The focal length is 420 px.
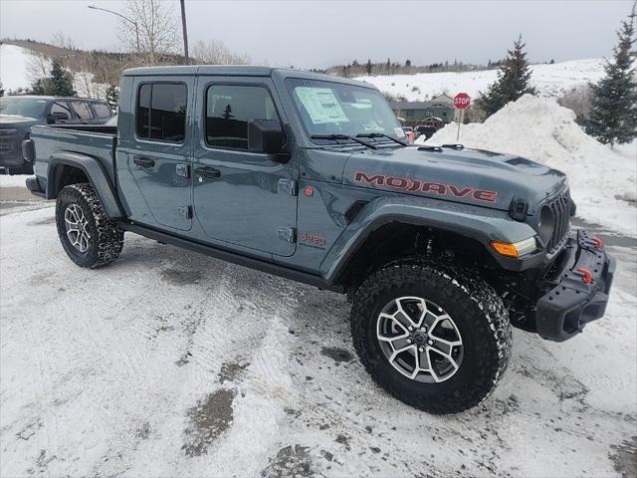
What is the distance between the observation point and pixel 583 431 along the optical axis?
235 cm

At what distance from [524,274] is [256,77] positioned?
2.20 meters

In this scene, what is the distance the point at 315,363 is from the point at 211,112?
2045 mm

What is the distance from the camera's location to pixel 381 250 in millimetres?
2795

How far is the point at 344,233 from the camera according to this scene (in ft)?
8.73

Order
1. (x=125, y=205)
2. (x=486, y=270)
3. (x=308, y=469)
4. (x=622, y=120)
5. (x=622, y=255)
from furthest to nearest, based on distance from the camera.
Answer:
(x=622, y=120) > (x=622, y=255) > (x=125, y=205) > (x=486, y=270) > (x=308, y=469)

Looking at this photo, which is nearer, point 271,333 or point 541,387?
point 541,387

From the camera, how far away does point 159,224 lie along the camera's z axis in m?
3.84

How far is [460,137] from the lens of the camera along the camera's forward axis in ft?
51.6

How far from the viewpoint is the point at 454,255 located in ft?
8.55

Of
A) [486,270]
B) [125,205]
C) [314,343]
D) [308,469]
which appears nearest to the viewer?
[308,469]

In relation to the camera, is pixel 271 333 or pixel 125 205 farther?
pixel 125 205

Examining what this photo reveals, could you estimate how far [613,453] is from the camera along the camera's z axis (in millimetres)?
2197

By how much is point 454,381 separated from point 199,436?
4.65ft

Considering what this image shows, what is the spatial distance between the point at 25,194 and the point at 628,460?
965 cm

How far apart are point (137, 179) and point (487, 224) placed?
309 cm

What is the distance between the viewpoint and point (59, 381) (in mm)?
2605

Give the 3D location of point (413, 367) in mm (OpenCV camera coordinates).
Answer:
(578, 784, 2531)

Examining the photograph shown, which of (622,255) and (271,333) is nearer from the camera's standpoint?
(271,333)

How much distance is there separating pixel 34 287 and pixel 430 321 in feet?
12.1

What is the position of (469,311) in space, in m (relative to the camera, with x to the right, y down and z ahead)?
(0.80, 0.38, 2.20)

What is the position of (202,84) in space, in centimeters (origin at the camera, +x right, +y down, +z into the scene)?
(-90, -121, 324)

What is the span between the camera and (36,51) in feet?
207
